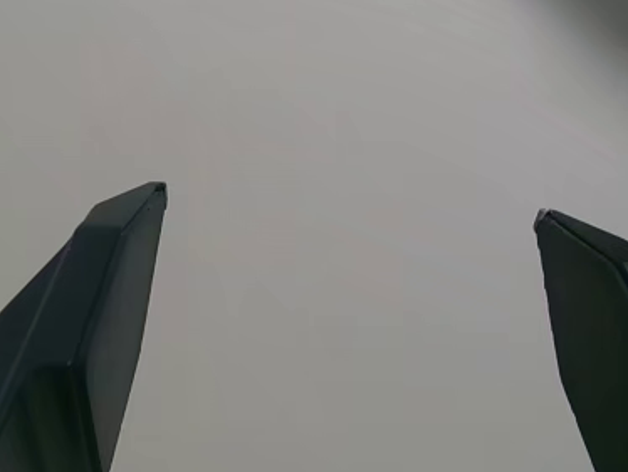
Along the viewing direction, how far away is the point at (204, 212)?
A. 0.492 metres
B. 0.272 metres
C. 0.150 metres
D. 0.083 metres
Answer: B
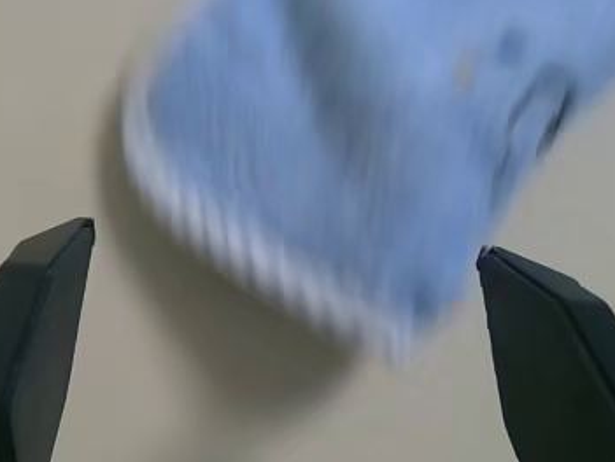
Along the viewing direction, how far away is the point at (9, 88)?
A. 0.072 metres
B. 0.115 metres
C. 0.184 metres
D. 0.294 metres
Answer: C
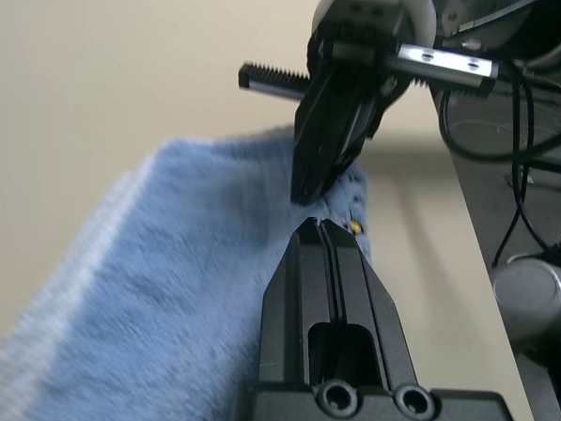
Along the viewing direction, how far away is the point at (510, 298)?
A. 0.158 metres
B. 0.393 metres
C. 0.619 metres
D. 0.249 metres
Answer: B
